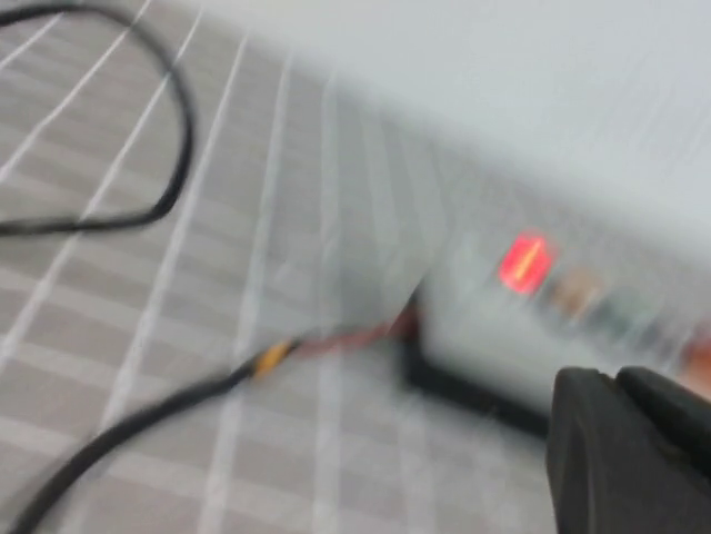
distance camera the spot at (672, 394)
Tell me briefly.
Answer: The scene depth at the spot at (672, 394) is 10.5 cm.
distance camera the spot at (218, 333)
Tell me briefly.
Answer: The scene depth at the spot at (218, 333) is 35.2 cm.
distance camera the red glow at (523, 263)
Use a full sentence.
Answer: The scene depth at the red glow at (523, 263) is 36.6 cm.
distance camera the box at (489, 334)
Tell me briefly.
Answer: The scene depth at the box at (489, 334) is 34.5 cm.
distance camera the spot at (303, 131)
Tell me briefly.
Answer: The scene depth at the spot at (303, 131) is 62.3 cm.
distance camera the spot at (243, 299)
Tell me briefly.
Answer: The scene depth at the spot at (243, 299) is 38.4 cm.
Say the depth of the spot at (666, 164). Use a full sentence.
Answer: Measured from the camera, the spot at (666, 164) is 78.2 cm away.
